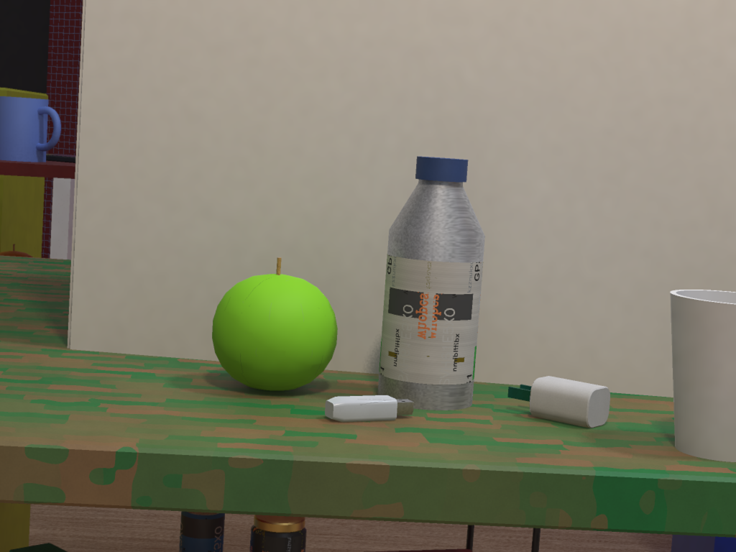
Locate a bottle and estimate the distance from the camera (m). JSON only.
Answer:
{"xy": [433, 292], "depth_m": 0.773}

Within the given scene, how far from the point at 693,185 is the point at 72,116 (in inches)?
188.46

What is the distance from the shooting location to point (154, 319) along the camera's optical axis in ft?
2.934

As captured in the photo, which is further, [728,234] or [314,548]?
[314,548]

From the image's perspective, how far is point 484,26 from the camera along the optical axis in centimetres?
86.0

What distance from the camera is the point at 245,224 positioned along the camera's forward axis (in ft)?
2.899

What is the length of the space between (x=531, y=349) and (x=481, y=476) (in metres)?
0.234

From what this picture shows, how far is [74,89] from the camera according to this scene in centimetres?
539.6

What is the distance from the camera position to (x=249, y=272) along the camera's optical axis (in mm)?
887

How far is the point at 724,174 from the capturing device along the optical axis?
0.858 metres

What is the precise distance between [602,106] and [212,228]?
0.861 feet

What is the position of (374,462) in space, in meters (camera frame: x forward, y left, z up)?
(0.651, -0.003, -0.089)

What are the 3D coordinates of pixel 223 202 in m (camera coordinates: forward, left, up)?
(0.883, 0.094, 0.048)

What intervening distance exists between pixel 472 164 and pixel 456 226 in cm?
10.6

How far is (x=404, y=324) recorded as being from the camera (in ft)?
2.560

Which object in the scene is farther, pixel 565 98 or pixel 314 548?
pixel 314 548

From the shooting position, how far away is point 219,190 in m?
0.883

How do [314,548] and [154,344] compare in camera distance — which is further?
[314,548]
